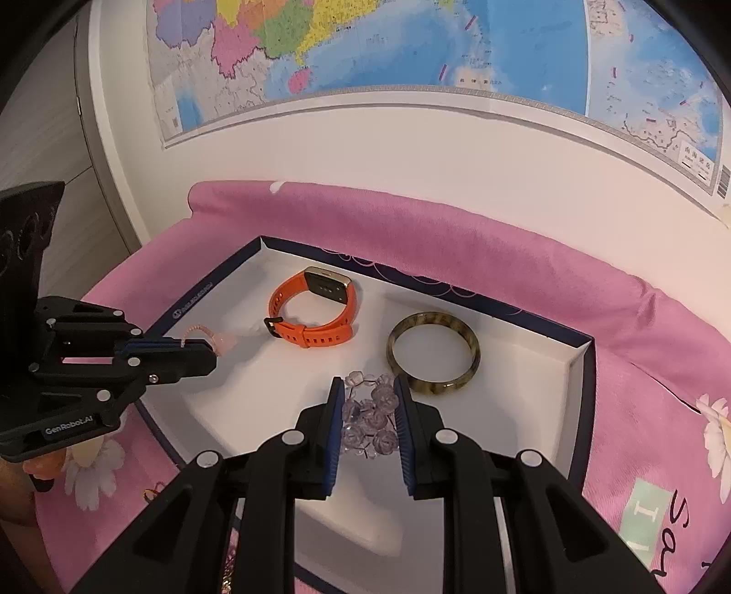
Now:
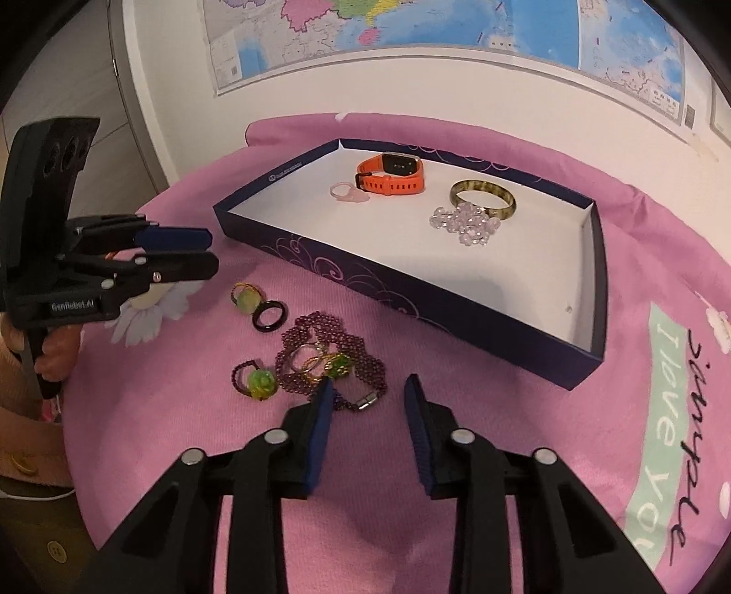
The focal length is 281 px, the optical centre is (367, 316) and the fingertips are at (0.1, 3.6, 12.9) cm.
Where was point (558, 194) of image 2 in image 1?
[544, 330]
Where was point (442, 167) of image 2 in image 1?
[383, 289]
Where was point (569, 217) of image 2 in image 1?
[555, 354]
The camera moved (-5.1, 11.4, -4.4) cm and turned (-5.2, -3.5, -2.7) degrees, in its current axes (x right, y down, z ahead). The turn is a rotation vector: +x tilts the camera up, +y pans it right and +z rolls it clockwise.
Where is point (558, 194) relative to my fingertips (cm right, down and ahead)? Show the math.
In image 1: (544, 330)
Lens distortion: too large to triangulate
Depth ≈ 19.7 cm
Right of the camera ≈ 17.8 cm
Down from the camera ≈ -11.3 cm
Offset = (right, down, depth) - fingertips = (17.8, -11.3, 19.7) - (0.1, 3.6, 12.9) = (17.7, -14.9, 6.8) cm
If I closed now, would that point be between the fingertips? no
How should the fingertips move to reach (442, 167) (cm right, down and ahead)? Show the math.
In image 1: (383, 289)
Lens distortion: too large to triangulate
Depth ≈ 25.3 cm
Right of the camera ≈ 7.8 cm
Down from the camera ≈ -15.4 cm
Offset = (right, down, depth) - fingertips = (7.8, -15.4, 25.3) - (0.1, 3.6, 12.9) = (7.7, -19.0, 12.4) cm
If I closed now, would that point be between the fingertips? no
